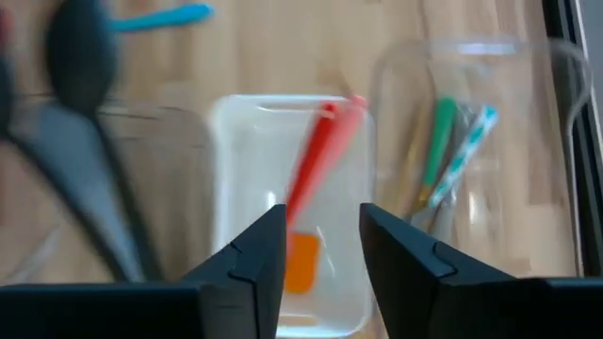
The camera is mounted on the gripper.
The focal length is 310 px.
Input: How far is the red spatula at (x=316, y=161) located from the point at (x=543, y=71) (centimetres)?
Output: approx. 29.1 cm
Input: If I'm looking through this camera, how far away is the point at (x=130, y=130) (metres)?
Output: approx. 0.346 m
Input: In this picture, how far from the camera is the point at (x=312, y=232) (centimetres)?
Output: approx. 32.8 cm
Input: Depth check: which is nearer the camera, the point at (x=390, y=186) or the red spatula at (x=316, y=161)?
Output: the red spatula at (x=316, y=161)
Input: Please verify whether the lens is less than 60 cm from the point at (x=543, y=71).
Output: yes
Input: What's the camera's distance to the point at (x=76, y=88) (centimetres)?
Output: approx. 24.6 cm
